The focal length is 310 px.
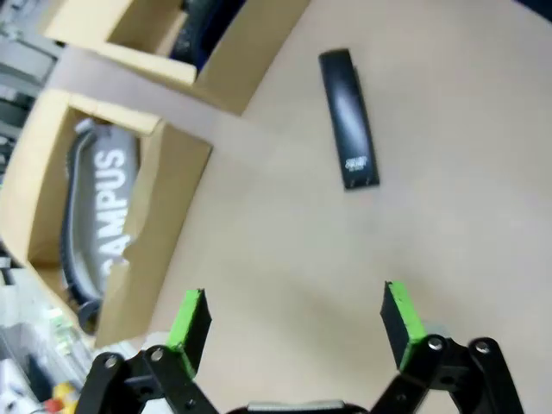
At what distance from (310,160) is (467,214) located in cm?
15.2

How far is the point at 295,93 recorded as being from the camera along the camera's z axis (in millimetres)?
302

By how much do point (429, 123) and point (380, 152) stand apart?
0.178ft

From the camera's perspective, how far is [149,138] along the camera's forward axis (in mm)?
259

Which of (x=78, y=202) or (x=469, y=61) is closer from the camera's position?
(x=469, y=61)

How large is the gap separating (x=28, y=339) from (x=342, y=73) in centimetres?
106.8

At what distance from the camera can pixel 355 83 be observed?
23.5cm

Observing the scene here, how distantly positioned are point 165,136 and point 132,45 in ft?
0.629

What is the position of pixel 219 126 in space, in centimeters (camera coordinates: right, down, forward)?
(-6.2, -9.4, 33.0)

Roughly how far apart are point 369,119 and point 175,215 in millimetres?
213

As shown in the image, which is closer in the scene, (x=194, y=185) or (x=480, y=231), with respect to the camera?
(x=480, y=231)

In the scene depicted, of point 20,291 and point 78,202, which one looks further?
point 20,291

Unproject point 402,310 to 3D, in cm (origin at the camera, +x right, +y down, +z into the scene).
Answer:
(4.9, 3.8, 11.2)

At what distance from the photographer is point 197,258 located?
12.84 inches

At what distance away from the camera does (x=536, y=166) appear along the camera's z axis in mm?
215

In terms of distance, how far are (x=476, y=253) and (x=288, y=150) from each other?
199mm

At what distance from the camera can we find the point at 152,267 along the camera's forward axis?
30.9 cm

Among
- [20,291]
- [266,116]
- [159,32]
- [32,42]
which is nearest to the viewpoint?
[266,116]

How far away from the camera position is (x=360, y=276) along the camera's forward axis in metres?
0.268

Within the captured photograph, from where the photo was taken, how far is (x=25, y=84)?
4.486ft

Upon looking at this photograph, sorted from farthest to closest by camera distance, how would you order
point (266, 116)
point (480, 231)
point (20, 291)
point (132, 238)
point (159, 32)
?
point (20, 291) > point (159, 32) > point (266, 116) > point (132, 238) > point (480, 231)

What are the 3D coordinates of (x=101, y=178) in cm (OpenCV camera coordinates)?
(-20.8, -4.1, 33.3)

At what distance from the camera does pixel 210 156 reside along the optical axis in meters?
0.330
